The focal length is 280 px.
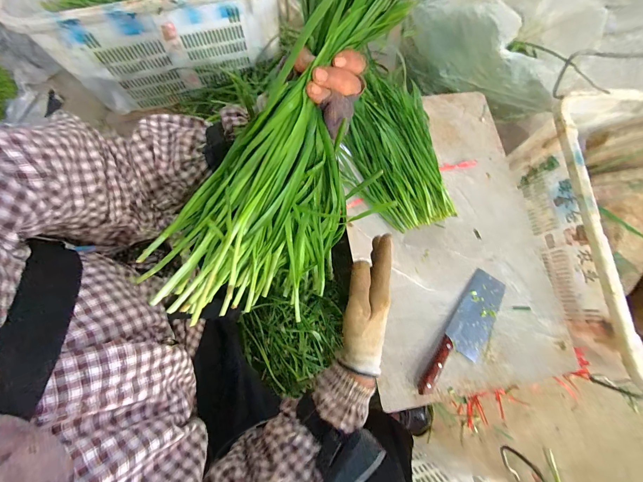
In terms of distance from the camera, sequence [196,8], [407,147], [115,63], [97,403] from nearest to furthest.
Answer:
[97,403] < [407,147] < [196,8] < [115,63]

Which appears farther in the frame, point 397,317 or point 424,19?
point 424,19

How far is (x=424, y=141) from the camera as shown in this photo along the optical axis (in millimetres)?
631

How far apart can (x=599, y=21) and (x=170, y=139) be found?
1.062 meters

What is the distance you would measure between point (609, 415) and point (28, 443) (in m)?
1.259

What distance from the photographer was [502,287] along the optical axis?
59.0 cm

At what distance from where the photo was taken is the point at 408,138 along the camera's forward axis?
2.061 feet

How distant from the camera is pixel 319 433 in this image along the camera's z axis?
286 mm

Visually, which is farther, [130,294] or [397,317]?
[397,317]

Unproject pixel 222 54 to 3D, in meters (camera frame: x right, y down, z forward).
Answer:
(-0.302, -0.567, 0.844)

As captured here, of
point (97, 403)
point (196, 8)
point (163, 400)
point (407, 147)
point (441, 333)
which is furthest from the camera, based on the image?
point (196, 8)

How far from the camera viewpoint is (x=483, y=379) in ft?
1.779

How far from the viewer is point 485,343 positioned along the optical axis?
0.556m

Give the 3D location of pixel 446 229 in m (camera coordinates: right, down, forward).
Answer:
(0.280, -0.025, 0.620)

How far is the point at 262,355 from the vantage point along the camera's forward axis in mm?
628

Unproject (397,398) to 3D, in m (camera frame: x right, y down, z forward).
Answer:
(0.146, 0.304, 0.536)

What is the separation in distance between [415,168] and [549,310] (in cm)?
41.2

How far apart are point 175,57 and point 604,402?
5.311 ft

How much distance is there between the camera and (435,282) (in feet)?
1.922

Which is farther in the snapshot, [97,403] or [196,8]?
[196,8]

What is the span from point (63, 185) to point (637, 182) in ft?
3.786

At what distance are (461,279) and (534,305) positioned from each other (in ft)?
0.528

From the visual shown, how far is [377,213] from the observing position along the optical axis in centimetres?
60.4
